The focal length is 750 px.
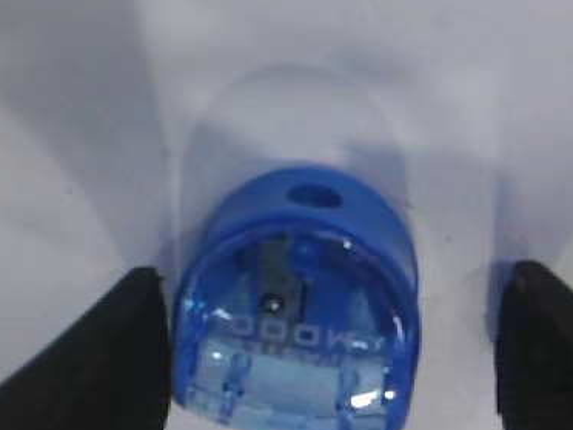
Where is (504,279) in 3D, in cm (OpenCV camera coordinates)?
(3.5, 1.0, 12.2)

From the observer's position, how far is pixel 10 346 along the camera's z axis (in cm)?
14.1

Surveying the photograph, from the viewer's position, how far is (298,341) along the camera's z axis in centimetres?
11.0

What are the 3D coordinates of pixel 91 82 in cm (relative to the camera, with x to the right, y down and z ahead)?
(-3.0, -2.0, 11.6)

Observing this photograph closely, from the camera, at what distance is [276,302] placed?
10.8cm

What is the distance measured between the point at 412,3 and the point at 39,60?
5.7 centimetres

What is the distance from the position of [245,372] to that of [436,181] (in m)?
0.040

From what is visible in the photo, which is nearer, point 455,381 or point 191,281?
point 191,281

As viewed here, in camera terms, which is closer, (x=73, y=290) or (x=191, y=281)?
(x=191, y=281)

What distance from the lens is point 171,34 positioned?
0.111 metres

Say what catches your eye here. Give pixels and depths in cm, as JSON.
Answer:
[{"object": "blue pencil sharpener", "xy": [298, 310], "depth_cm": 10.8}]

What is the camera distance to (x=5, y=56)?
0.381 ft

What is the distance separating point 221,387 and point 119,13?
5.7cm

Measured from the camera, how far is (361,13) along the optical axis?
0.106 m

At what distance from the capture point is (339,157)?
0.116m

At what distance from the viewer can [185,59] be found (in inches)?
4.43

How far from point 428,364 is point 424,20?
0.059m
